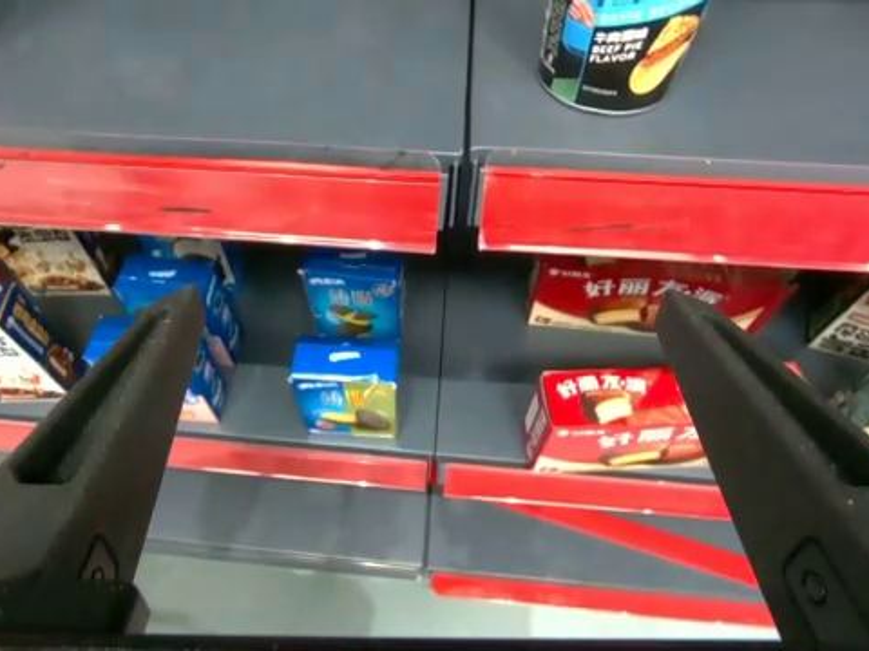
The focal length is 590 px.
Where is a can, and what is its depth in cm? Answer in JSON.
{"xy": [618, 42], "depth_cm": 25.8}
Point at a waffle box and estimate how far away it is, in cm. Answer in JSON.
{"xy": [594, 292], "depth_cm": 67.2}
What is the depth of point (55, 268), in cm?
71.9
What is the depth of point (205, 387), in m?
0.645
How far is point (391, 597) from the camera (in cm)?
107.4
